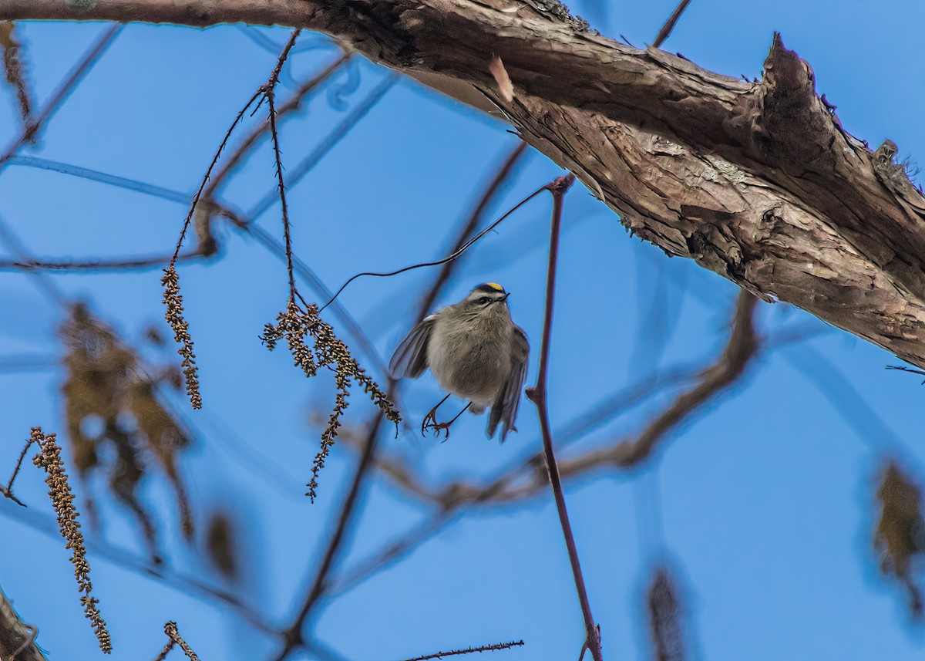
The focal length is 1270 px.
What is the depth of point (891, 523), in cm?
61.5
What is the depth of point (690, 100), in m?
0.54
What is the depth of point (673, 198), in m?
0.62
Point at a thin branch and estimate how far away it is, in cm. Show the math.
Pixel: (545, 419)
Endpoints: (549, 185), (597, 659)
Size in the image = √((597 − 549)² + (659 − 185)²) = 476 px
Physical size ≈ 23.4 cm
Depth = focal length × physical size / size in the image = 1270 × 23.4 / 476 = 62.4 cm
